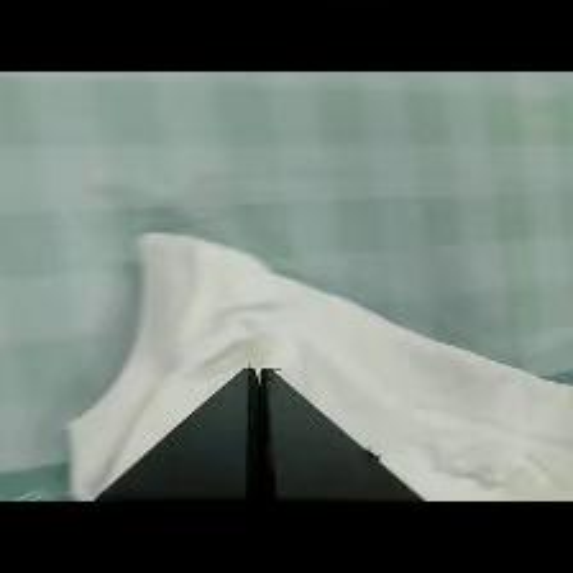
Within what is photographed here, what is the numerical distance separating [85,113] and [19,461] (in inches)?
8.33

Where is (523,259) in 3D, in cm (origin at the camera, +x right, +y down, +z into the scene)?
(21.6, -3.1, 51.9)

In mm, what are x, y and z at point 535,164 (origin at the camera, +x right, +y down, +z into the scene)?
(228, -112, 521)

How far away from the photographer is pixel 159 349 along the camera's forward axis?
1.241 feet

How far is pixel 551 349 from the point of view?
0.535 metres

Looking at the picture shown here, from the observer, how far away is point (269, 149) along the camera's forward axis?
41.9 centimetres

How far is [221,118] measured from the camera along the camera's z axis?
403 millimetres

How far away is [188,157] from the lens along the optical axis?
396 millimetres

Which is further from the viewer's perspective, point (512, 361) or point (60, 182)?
point (512, 361)

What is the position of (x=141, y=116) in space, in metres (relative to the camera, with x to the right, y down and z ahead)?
(-0.078, -0.112, 0.381)

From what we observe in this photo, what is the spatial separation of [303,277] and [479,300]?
163 millimetres

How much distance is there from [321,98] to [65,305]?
224 millimetres

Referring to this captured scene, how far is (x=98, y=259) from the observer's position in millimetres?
377

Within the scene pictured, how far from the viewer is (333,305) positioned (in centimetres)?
41.8

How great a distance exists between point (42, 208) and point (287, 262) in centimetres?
16.4

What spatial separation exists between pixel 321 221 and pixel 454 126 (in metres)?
0.142

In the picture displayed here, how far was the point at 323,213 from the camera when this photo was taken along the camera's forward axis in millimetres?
439

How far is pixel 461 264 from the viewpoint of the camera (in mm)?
492

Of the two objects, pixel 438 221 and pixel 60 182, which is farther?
pixel 438 221

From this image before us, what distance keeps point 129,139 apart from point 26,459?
8.01 inches

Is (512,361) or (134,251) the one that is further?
(512,361)
